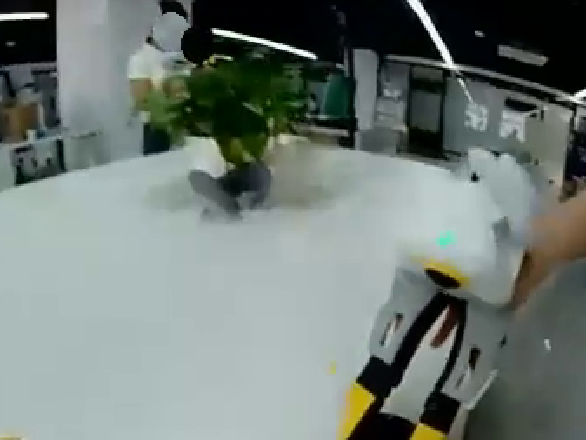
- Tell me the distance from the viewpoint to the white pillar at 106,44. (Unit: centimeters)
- It's roughly 258.9 cm from the lens.
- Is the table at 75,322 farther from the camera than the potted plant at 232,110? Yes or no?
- no
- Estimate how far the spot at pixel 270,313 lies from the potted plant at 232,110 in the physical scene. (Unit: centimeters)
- Roughly 46.6 cm in a straight line.
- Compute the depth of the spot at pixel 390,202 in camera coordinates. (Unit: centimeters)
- It's about 87.4 cm away.
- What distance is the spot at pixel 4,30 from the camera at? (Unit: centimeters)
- About 302.9 cm.
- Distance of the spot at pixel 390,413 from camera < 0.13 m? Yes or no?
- no
